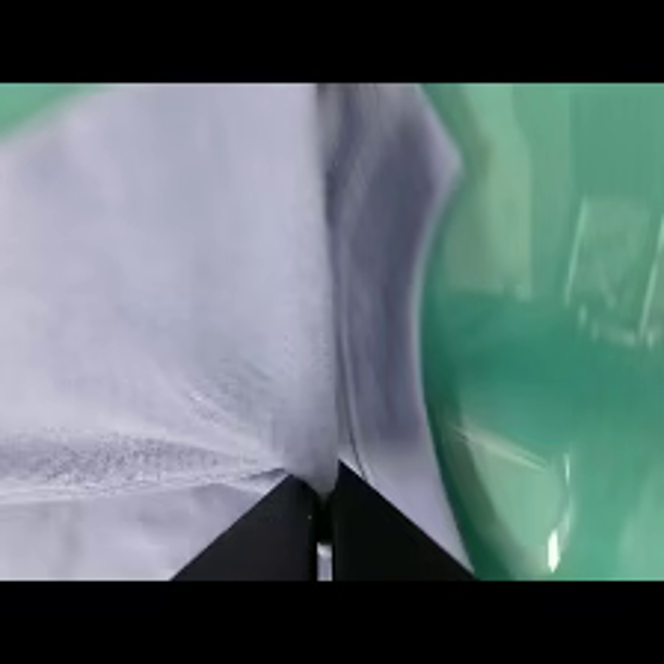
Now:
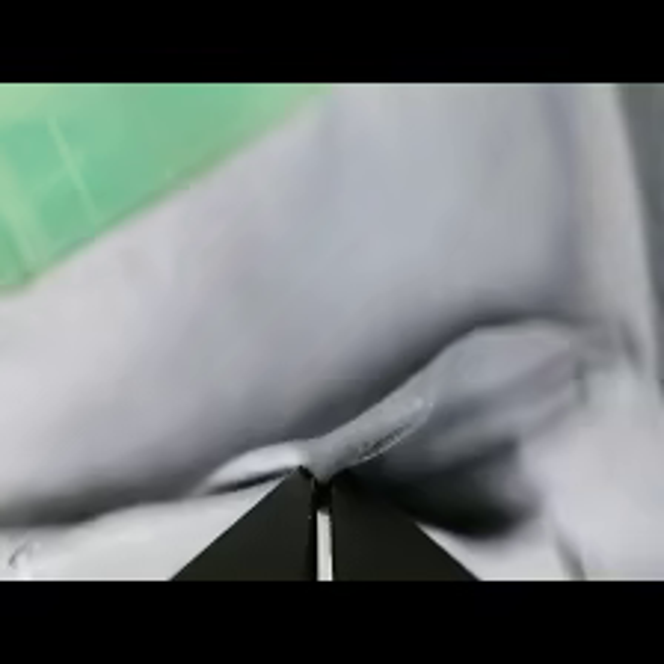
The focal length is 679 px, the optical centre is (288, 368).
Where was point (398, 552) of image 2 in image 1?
on the gripper
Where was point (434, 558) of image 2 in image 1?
on the gripper
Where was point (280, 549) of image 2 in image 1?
on the gripper
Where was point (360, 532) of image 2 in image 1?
on the gripper
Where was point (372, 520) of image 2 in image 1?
on the gripper
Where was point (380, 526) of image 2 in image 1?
on the gripper
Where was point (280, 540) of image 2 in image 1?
on the gripper
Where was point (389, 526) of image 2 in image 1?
on the gripper
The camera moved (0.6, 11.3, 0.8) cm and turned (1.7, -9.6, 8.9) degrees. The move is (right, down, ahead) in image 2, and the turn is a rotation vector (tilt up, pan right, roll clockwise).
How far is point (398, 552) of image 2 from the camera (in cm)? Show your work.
Match in image 1: it moves with the camera, so can't triangulate
Depth ≈ 11.3 cm
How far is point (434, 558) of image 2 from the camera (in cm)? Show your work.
Match in image 1: it moves with the camera, so can't triangulate
Depth ≈ 11.2 cm
